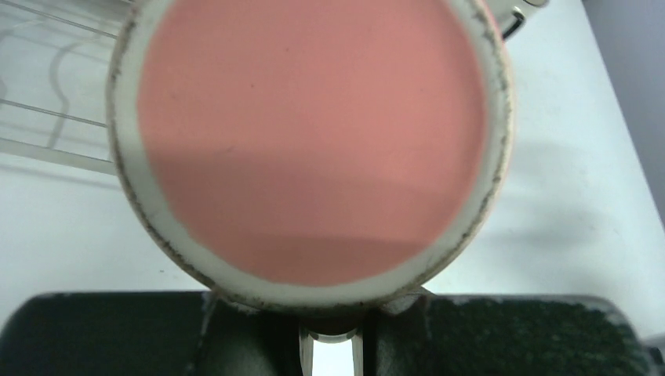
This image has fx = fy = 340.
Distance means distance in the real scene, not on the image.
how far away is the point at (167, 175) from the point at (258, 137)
Close to 1.8 centimeters.

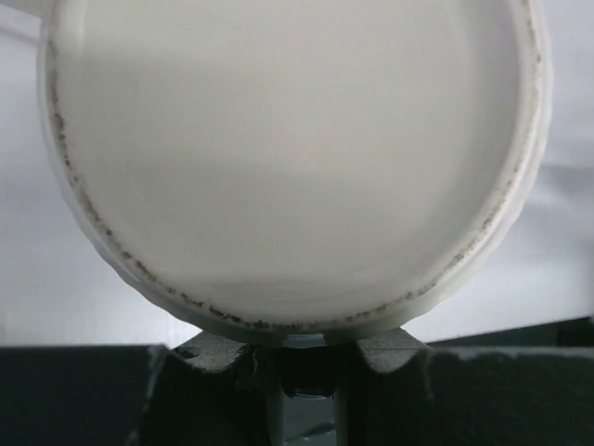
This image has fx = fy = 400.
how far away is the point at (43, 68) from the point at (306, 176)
Close to 5.5 centimeters.

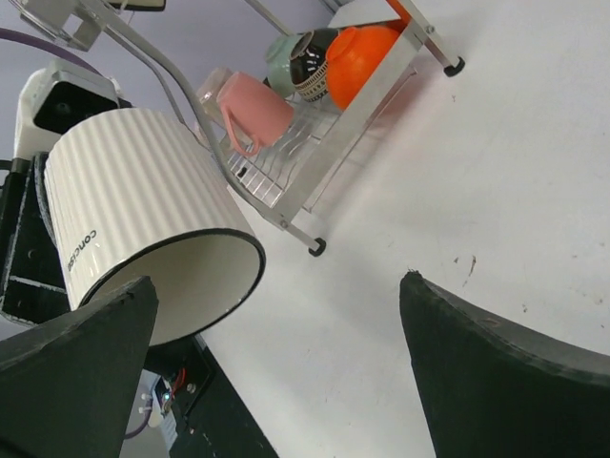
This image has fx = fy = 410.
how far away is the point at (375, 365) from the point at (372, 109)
Close to 27.9 centimeters.

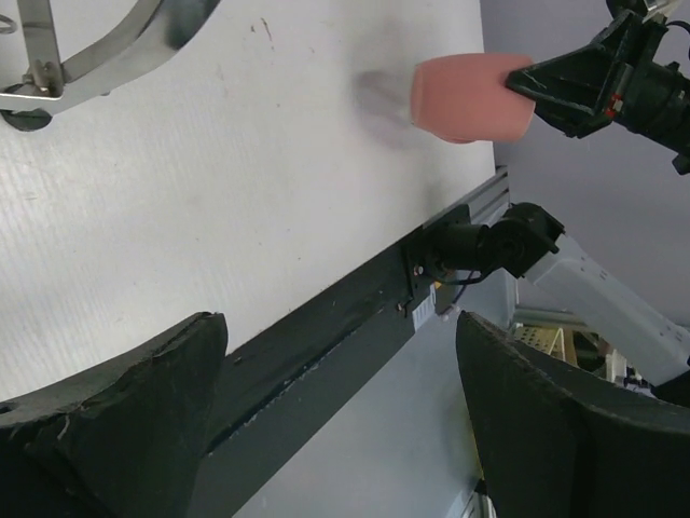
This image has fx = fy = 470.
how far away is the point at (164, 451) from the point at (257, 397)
Close to 29.8 centimeters.

